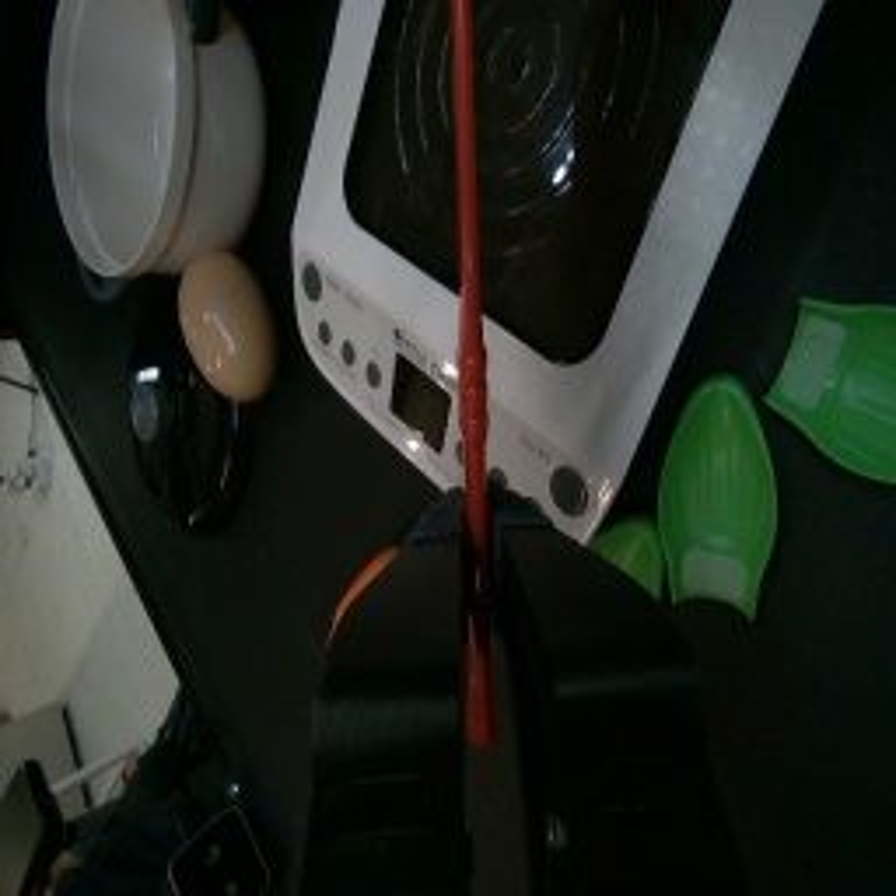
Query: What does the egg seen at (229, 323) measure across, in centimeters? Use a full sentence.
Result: To fit around the egg seen at (229, 323), the fingers should spread 3.8 cm.
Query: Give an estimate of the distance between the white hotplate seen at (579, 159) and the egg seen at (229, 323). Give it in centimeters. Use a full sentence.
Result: The distance from the white hotplate seen at (579, 159) to the egg seen at (229, 323) is 16.9 cm.
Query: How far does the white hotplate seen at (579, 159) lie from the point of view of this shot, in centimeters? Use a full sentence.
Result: The white hotplate seen at (579, 159) has a depth from the camera of 16.0 cm.
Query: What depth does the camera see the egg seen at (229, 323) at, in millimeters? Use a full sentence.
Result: The egg seen at (229, 323) sits 252 mm from the camera.
